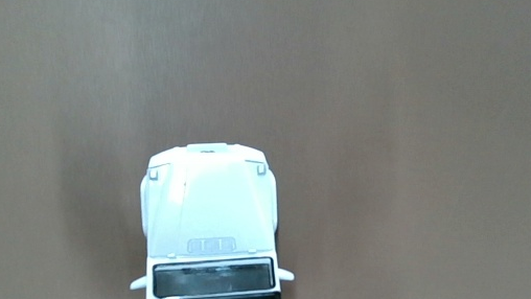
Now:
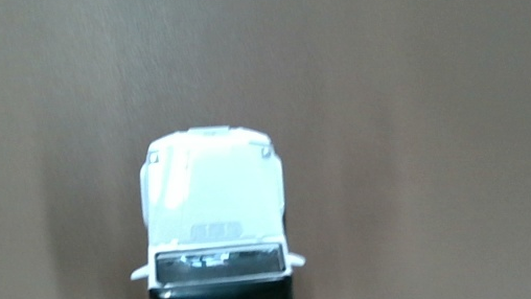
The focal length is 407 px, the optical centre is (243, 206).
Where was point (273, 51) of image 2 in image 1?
[275, 165]
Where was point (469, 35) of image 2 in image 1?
[463, 151]
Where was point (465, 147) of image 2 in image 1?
[453, 257]
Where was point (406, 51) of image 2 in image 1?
[402, 166]
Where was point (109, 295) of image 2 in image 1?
out of view
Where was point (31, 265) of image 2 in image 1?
out of view
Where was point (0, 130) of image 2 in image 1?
[11, 235]
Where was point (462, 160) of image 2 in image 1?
[449, 269]
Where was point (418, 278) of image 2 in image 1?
out of view
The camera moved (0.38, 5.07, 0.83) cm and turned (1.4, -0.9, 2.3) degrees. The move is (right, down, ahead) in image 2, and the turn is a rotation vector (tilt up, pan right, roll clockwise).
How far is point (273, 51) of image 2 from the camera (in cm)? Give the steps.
In image 1: (275, 165)
Lens distortion: small
Without the rotation = (275, 165) rotated by (-1.4, 0.9, -2.3) degrees = (280, 174)
Disparity in y = 174 - 51 = 123 px
Pixels from centre = 174 - 206 = -32 px
Depth = (focal length * move down - pixels from centre * move ahead) / disparity = (407 * 5.07 - (-32) * 0.83) / 123 = (2063.49 - (-26.56)) / 123 = 2090.05 / 123 = 17.0 cm
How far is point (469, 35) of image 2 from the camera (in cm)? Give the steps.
In image 1: (463, 151)
Lens distortion: small
Without the rotation = (463, 151) rotated by (-1.4, 0.9, -2.3) degrees = (468, 152)
Disparity in y = 152 - 35 = 117 px
Pixels from centre = 152 - 206 = -54 px
Depth = (focal length * move down - pixels from centre * move ahead) / disparity = (407 * 5.07 - (-54) * 0.83) / 117 = (2063.49 - (-44.82)) / 117 = 2108.31 / 117 = 18.0 cm
